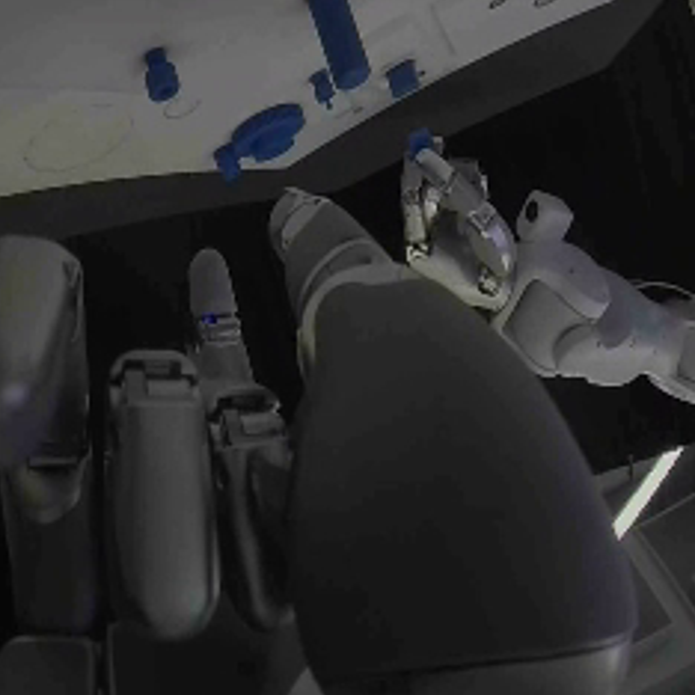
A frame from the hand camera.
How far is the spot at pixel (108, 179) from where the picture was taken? roughly 10.0 inches
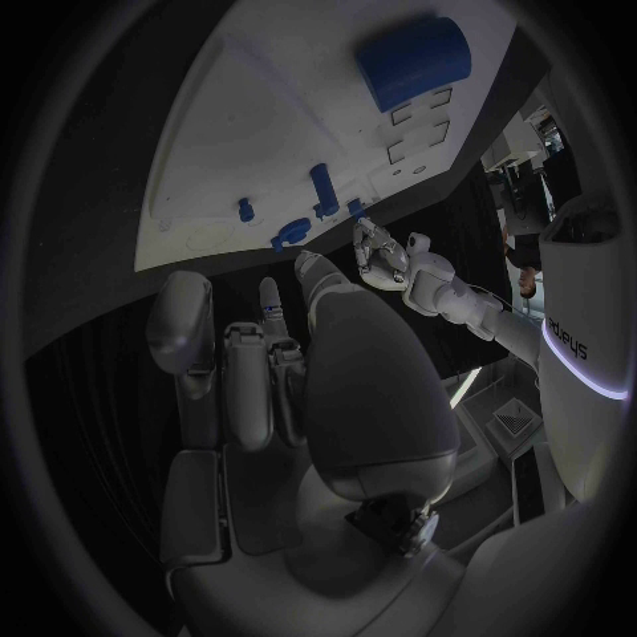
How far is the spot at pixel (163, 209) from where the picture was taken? roughly 3.5 inches
